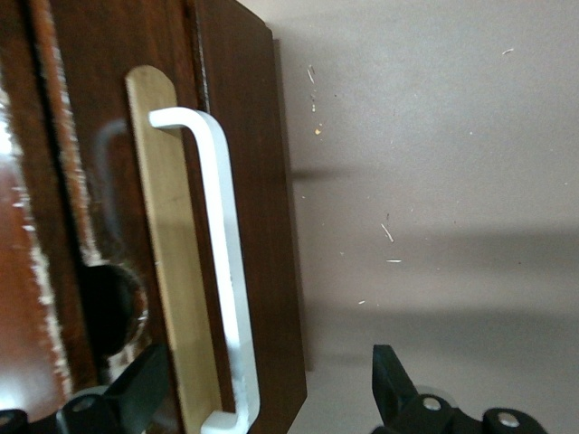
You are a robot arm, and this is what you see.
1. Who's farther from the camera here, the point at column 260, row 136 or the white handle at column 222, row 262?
point at column 260, row 136
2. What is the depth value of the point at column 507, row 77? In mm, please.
230
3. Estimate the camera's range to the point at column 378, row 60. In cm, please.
25.8
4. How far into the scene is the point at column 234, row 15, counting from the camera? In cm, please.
22.5
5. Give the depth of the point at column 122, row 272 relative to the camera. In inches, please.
5.8
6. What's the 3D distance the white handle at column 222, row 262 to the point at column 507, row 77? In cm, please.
22.0
